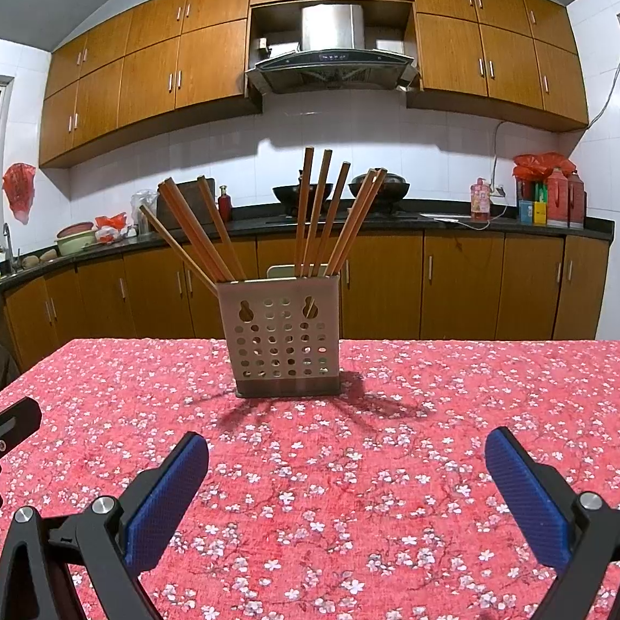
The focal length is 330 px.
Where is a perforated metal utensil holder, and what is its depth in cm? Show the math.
Pixel: (280, 325)
Opposite edges: (226, 338), (338, 335)
Apparent size = √((338 − 226)² + (338 − 335)²) = 112 px
Real size ≈ 12.9 cm
Distance from the camera = focal length × real size ÷ apparent size = 330 × 12.9 ÷ 112 = 38.0 cm
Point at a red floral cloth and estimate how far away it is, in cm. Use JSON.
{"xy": [349, 542], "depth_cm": 20.8}
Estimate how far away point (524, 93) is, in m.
1.324
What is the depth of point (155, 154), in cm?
174.4
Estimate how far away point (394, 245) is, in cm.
146.7
